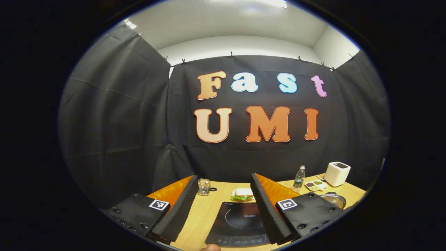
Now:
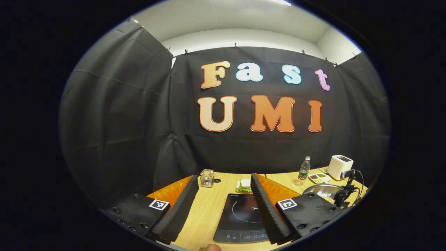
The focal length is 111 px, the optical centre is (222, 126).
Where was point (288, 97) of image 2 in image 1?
[283, 107]
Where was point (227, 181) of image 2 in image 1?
[223, 190]
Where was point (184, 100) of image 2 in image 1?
[182, 111]
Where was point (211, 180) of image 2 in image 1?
[207, 189]
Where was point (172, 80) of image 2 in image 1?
[170, 91]
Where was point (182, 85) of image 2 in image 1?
[179, 96]
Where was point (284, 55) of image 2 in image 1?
[280, 63]
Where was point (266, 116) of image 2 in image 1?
[261, 127]
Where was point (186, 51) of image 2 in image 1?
[183, 61]
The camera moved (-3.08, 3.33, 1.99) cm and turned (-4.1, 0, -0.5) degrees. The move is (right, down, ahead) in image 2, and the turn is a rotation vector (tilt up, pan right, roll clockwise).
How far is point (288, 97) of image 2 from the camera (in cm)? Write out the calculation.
Same point in image 1: (283, 107)
Lens distortion: too large to triangulate
Estimated depth ≈ 69.5 cm
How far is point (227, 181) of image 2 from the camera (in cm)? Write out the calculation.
Same point in image 1: (223, 190)
Lens distortion: too large to triangulate
Estimated depth ≈ 68.4 cm
